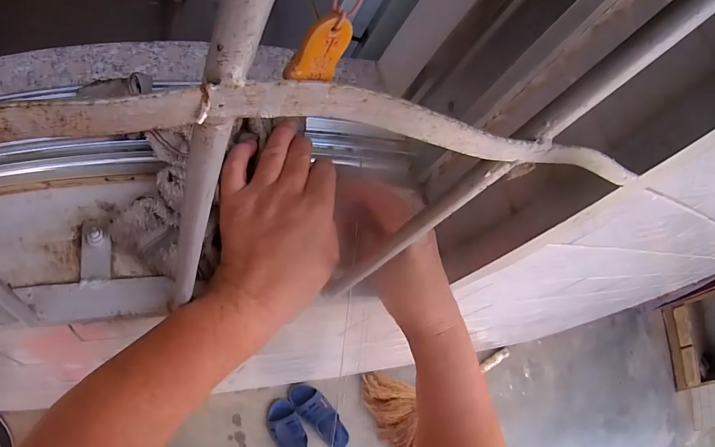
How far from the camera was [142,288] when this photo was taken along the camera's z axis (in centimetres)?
26.3

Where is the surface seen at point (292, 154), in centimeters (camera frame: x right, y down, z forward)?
(-4.6, -5.2, 29.7)

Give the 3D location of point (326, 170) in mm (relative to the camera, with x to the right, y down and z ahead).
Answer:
(-22, -39, 301)

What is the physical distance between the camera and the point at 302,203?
273mm

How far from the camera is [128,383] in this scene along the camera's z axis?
20.9 cm

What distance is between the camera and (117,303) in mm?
250

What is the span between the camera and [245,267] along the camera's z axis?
26.2 cm

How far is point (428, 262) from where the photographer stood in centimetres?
29.5

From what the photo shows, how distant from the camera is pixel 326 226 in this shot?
10.95 inches

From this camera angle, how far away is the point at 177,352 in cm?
22.8

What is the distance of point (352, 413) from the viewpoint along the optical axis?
1.28 metres

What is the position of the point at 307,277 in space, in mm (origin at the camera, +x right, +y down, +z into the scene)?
(-33, 36, 272)
